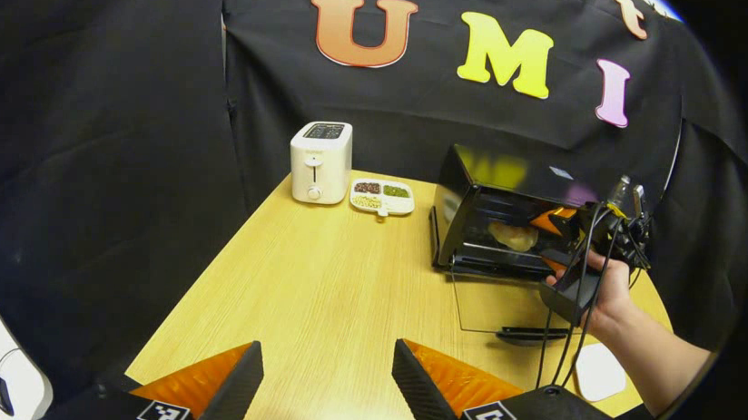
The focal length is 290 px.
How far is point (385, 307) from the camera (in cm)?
41.2
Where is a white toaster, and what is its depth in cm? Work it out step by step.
Location: (320, 144)
Opposite edges: (290, 162), (350, 162)
Size in the image = 350 − 290 = 60 px
Actual size ≈ 12.4 cm
Depth = focal length × actual size ÷ size in the image = 290 × 12.4 ÷ 60 = 59.9 cm
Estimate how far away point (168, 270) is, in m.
0.759
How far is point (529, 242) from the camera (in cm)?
43.3
